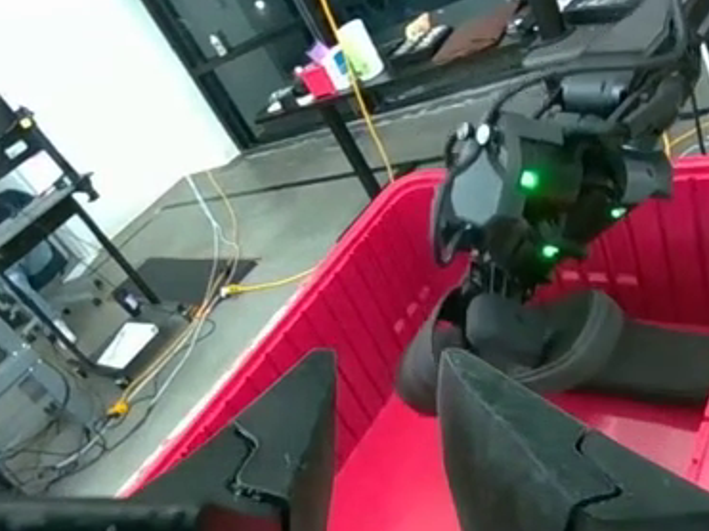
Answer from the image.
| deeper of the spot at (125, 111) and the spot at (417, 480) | The spot at (125, 111) |
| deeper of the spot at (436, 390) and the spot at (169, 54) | The spot at (169, 54) |
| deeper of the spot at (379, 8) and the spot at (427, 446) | The spot at (379, 8) |
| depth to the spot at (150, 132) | 16.6 ft |
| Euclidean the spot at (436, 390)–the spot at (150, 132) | 16.3 ft |
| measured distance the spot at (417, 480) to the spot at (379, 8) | 12.6 ft |
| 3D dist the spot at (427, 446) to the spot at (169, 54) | 16.9 ft |
